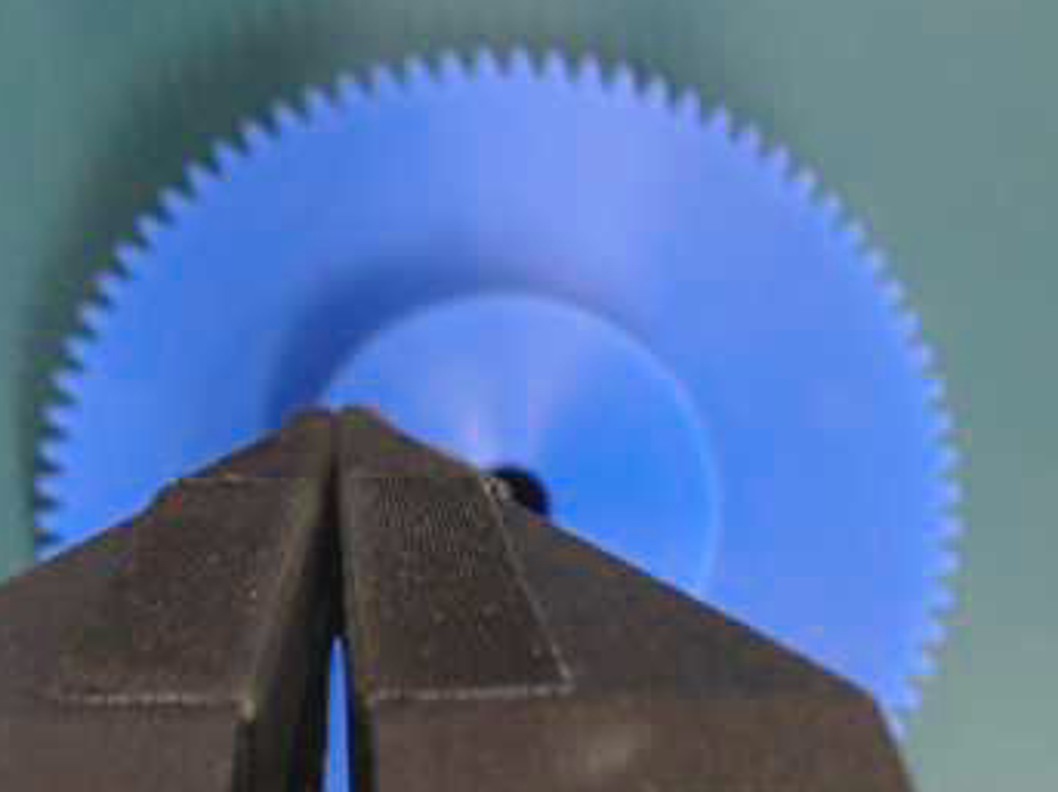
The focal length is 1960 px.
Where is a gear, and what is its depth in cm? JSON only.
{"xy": [569, 272], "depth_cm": 28.2}
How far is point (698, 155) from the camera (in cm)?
28.4
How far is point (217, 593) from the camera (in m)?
0.116
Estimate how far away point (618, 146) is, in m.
0.284
